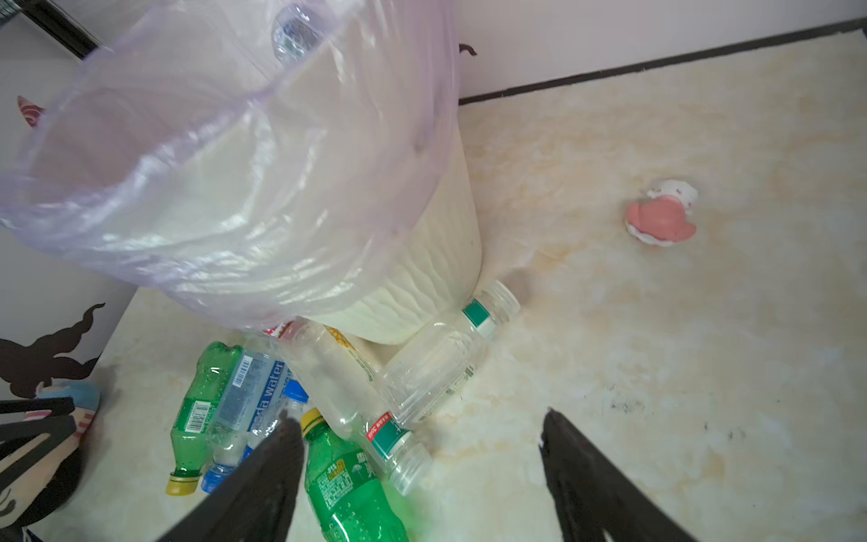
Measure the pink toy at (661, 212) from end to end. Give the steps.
True size ≈ 6.5 cm
Edges: (660, 245), (663, 181)
Size in the image = √((663 − 660)² + (245 − 181)²) = 64 px
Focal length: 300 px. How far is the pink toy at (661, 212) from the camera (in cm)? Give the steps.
Distance = focal length × true size ÷ size in the image = 300 × 6.5 ÷ 64 = 30.5 cm
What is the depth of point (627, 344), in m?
0.296
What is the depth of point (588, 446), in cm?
8.1
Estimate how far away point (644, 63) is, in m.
0.442
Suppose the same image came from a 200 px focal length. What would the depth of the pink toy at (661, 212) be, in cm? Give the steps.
Distance = focal length × true size ÷ size in the image = 200 × 6.5 ÷ 64 = 20.3 cm
